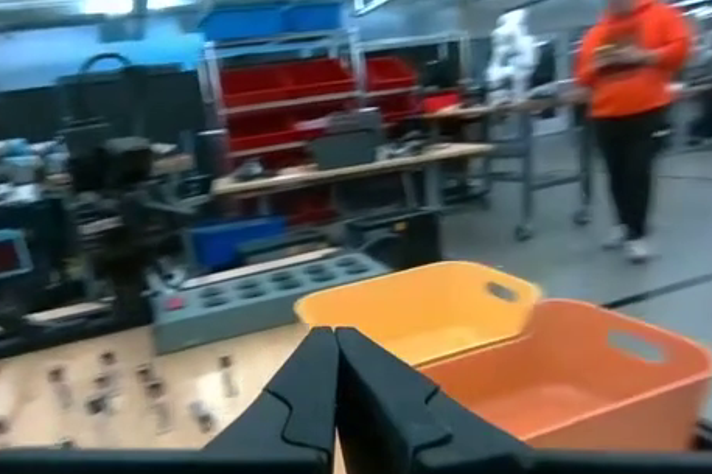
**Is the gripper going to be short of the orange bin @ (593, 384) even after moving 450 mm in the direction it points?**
Nope.

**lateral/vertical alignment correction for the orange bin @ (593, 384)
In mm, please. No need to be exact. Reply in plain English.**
Translate 228 mm right and 175 mm down.

